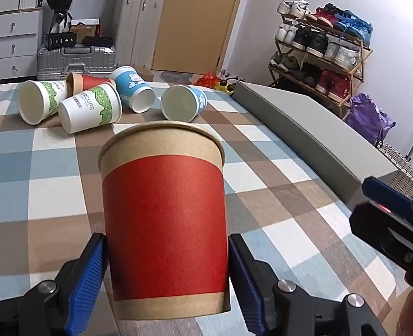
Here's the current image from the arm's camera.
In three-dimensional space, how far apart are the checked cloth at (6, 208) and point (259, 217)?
About 11.6 inches
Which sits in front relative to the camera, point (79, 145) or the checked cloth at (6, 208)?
The checked cloth at (6, 208)
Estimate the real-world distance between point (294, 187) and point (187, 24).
About 83.4 inches
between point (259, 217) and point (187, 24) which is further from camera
Point (187, 24)
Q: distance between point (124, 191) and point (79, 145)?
About 10.1 inches
